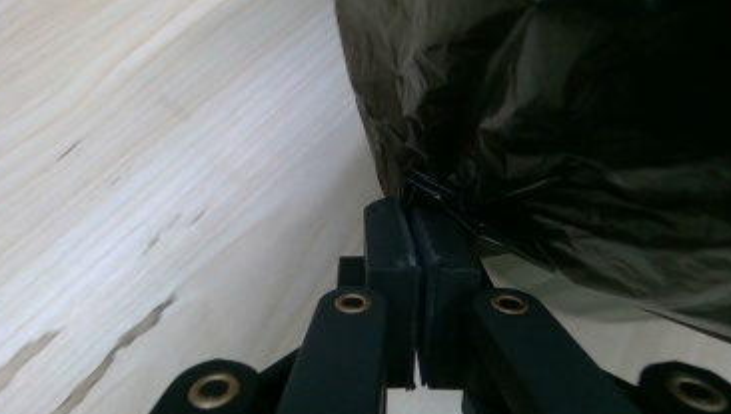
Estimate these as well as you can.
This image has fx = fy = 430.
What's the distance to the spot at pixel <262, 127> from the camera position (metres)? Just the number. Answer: 0.197
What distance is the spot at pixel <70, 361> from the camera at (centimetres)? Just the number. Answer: 15.3
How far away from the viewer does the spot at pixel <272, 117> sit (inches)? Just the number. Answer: 7.9
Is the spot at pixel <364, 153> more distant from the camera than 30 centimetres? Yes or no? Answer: no
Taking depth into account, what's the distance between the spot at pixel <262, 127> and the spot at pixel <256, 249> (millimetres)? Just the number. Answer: 58
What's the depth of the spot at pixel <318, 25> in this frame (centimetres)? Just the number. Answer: 22.4
